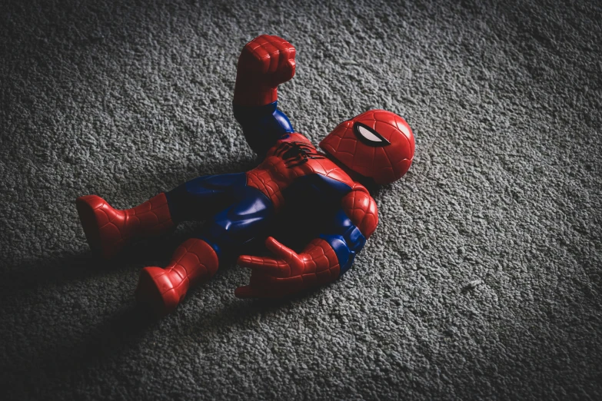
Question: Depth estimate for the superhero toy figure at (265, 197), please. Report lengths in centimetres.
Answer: 60.4 cm.

